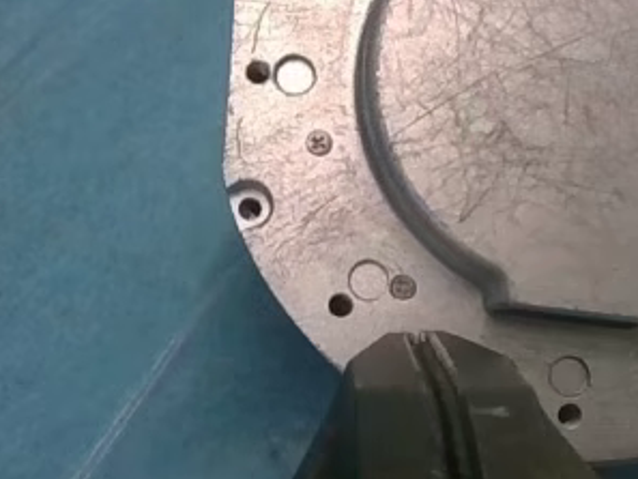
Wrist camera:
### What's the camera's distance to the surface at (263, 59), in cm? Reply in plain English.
It's 11cm away.

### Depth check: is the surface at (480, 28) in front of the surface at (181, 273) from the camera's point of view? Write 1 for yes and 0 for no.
1

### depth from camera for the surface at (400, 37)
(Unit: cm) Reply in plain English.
Approximately 11cm.

